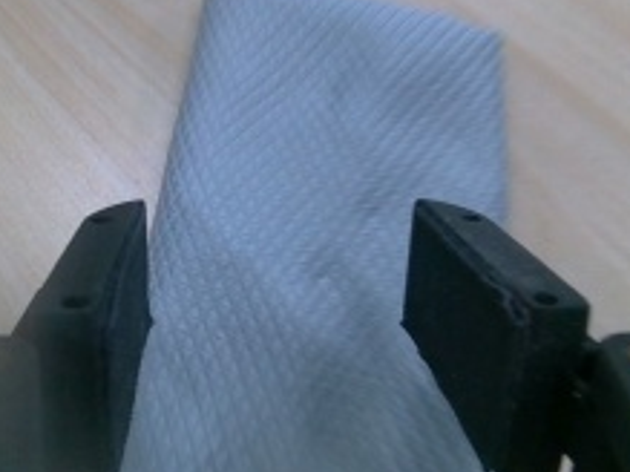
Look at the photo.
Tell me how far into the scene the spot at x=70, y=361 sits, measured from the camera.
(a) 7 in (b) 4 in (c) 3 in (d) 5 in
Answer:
(c)
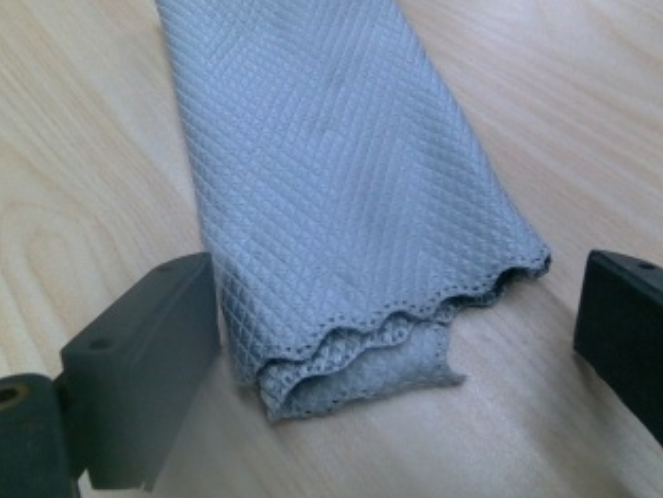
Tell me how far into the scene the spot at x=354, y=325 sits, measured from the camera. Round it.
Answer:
4 in
